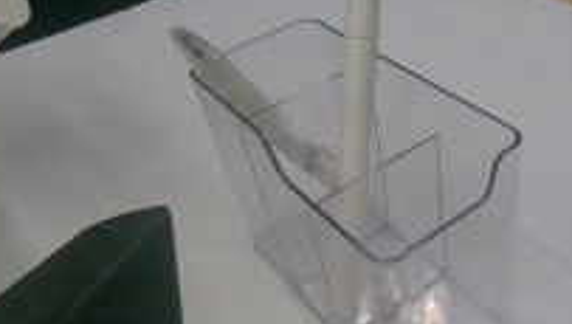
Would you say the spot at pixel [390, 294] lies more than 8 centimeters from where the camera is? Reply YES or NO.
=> YES.
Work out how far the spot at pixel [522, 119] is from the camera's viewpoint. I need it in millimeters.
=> About 355 millimeters.
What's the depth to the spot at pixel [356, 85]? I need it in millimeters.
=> Roughly 238 millimeters.
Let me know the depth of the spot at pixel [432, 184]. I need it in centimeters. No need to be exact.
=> Estimated at 24 centimeters.
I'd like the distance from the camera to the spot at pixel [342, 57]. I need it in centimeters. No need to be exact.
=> About 26 centimeters.
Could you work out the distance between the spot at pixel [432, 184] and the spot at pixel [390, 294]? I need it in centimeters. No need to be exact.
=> 7 centimeters
